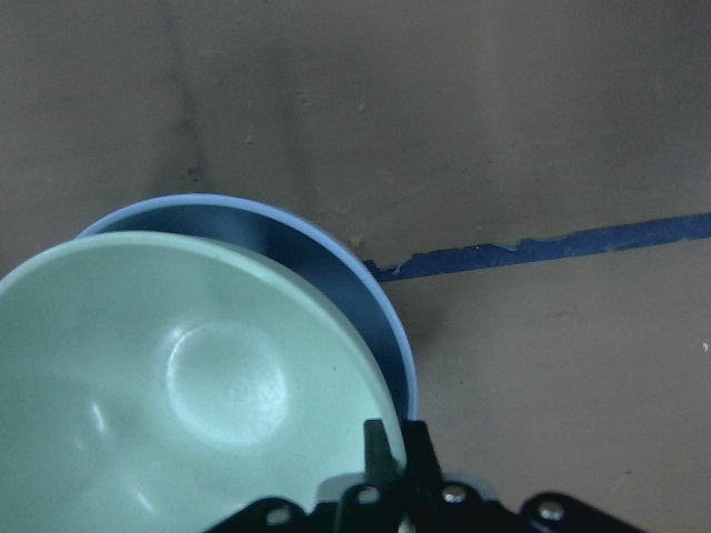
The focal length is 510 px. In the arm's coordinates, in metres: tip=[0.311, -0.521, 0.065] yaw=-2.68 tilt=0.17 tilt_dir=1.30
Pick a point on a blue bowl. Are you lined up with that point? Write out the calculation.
Blue bowl: pixel (256, 227)
Going straight down, the gripper lands at: (401, 398)
Gap right in the picture ≈ -0.053 m
Gap up in the picture ≈ 0.067 m
Picture right, in the arm's axes = (cos(yaw), sin(yaw)) = (cos(-2.68), sin(-2.68)) = (-0.895, -0.445)
Picture up, in the arm's axes = (-sin(yaw), cos(yaw)) = (0.445, -0.895)
Move = gap right × picture right + gap up × picture up = -0.053 × (-0.895, -0.445) + 0.067 × (0.445, -0.895) = (0.077, -0.036) m
New position = tip + move = (0.311, -0.521) + (0.077, -0.036) = (0.388, -0.557) m
Distance to move = √(0.077² + (-0.036)²) = 0.085 m
Lined up (within 0.02 m)? 0.085 ≥ 0.02, so no
